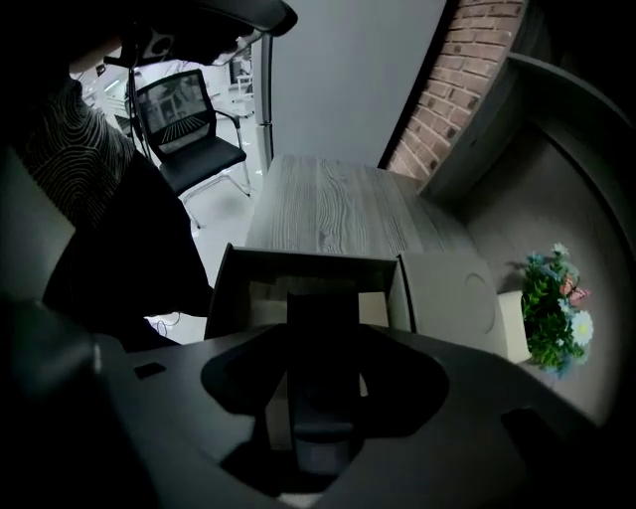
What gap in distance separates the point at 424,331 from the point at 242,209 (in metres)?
1.39

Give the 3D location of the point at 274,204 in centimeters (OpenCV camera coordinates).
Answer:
(-7.2, -7.4, 21.8)

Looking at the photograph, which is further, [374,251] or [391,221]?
[391,221]

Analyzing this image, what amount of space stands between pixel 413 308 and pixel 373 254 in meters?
0.09

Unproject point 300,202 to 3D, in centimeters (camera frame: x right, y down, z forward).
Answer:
(-3.3, -7.9, 22.7)

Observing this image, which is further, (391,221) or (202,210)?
(202,210)

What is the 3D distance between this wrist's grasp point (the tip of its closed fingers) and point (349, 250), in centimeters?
11.6

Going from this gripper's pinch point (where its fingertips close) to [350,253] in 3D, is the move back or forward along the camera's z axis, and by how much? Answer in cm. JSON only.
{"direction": "forward", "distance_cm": 8.9}

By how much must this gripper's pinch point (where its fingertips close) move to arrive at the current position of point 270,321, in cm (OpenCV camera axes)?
(-4.5, 1.7, 3.4)

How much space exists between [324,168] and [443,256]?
26.1 cm

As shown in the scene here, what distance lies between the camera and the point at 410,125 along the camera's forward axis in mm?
459

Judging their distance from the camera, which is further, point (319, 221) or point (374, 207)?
point (374, 207)

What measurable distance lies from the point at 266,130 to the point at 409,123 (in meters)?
0.59

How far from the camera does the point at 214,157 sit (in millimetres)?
735

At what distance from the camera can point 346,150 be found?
1.897 ft

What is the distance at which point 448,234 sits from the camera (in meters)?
0.25

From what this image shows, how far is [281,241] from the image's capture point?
19.0 centimetres

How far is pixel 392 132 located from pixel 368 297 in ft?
2.26

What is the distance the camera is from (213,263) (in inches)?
37.10

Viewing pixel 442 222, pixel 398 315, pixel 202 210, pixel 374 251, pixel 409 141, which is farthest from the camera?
pixel 202 210

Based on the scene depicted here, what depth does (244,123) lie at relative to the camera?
208.8cm

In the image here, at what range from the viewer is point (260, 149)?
0.55 metres

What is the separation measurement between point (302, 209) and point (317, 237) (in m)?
0.05

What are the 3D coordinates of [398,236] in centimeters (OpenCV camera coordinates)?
(12.3, -2.6, 22.4)

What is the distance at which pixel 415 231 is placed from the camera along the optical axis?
0.24m

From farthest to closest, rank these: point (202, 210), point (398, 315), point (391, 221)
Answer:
point (202, 210) → point (391, 221) → point (398, 315)

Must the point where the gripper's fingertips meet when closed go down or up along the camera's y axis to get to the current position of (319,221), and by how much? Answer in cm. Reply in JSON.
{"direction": "up", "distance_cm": 9.8}
